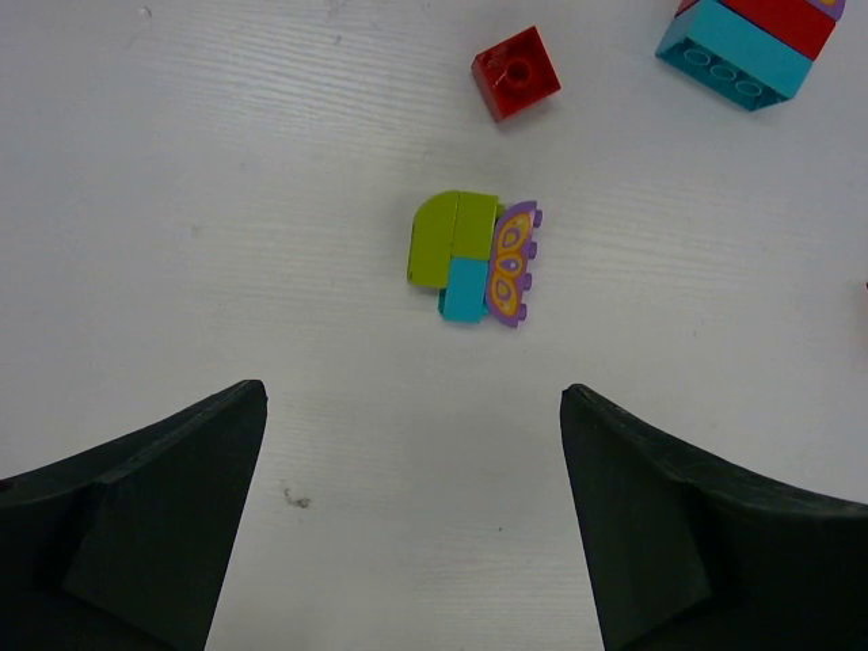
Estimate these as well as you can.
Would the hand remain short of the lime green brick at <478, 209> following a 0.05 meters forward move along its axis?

Yep.

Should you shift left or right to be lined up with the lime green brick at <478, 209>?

Right.

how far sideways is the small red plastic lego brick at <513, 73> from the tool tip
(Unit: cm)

It's 4 centimeters right.

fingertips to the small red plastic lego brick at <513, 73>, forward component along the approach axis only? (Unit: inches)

Looks like 7 inches.

